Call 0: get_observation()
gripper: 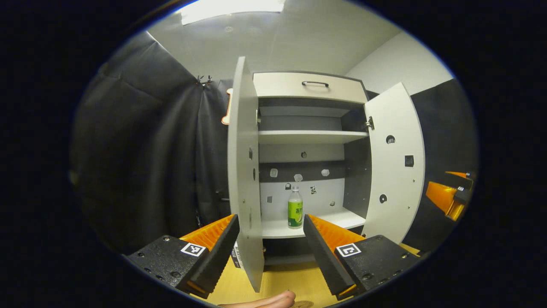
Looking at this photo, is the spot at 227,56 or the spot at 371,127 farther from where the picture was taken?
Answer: spot at 227,56
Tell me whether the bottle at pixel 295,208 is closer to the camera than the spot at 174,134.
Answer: Yes
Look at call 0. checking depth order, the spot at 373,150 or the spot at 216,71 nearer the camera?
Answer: spot at 373,150
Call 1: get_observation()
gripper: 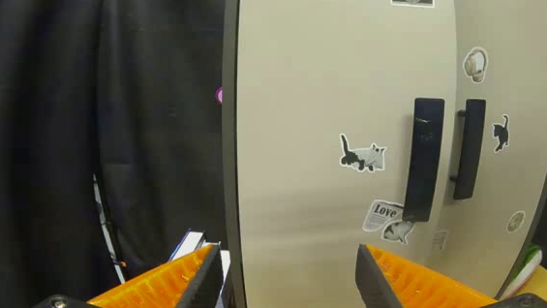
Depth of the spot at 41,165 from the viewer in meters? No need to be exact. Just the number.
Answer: 0.51
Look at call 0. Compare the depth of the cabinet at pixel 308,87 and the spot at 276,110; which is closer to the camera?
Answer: cabinet at pixel 308,87
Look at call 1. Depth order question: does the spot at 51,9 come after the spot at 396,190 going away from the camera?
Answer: Yes
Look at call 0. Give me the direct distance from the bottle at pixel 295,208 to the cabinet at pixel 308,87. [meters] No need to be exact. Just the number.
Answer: 0.55
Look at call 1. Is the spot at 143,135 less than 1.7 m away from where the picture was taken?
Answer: Yes
